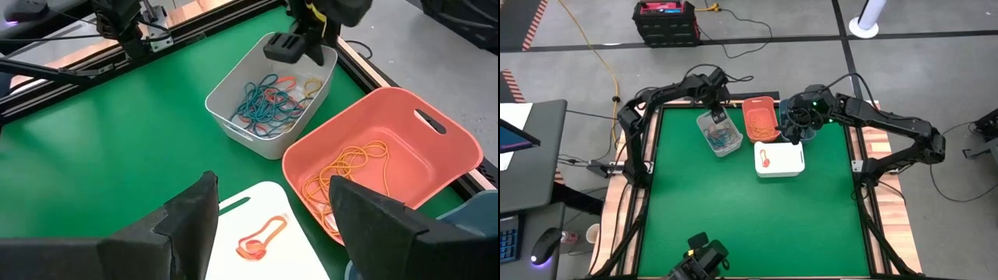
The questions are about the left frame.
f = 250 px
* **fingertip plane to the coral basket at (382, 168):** 9.2 inches.
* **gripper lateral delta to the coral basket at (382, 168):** Right 7.1 inches.
